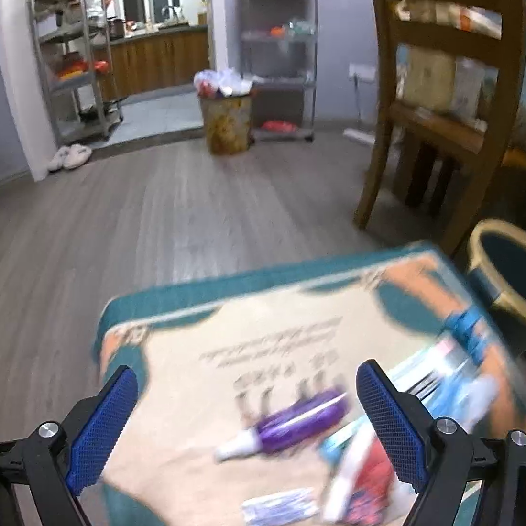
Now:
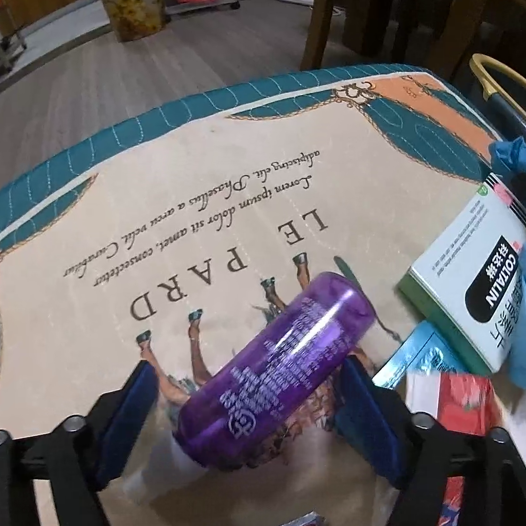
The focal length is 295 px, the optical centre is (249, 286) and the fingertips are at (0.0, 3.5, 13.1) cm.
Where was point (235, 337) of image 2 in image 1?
[284, 402]
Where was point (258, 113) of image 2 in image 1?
[313, 290]
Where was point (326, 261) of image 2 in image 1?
[334, 376]
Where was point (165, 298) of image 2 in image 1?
[253, 381]
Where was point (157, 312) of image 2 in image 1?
[248, 386]
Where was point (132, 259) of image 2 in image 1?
[238, 360]
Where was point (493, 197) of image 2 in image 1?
[438, 347]
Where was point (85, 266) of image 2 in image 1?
[212, 357]
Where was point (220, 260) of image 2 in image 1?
[282, 368]
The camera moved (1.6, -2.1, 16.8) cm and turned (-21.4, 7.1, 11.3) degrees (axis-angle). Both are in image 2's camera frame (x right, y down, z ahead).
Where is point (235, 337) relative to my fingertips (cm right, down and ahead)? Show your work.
Same point in image 1: (284, 402)
Lens distortion: too large to triangulate
Depth ≈ 13.2 cm
Right of the camera = (x - centre x) · depth / focal length = (235 - 249) · 13.2 / 295 = -0.6 cm
Down from the camera = (y - centre y) · depth / focal length = (337 - 286) · 13.2 / 295 = 2.3 cm
From the fingertips = (right, down, depth) - fingertips = (-0.6, 2.3, 13.2) - (0.0, 3.5, 13.1) = (-0.6, -1.2, 0.1) cm
Would the fingertips close on that exact spot? maybe
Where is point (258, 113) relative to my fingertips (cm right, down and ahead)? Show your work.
Same point in image 1: (313, 290)
Lens distortion: too large to triangulate
Depth ≈ 18.3 cm
Right of the camera ≈ 0.7 cm
Down from the camera ≈ -12.3 cm
From the fingertips = (right, down, depth) - fingertips = (0.7, -12.3, 18.3) - (0.0, 3.5, 13.1) = (0.7, -15.8, 5.2) cm
Would the fingertips close on that exact spot? no
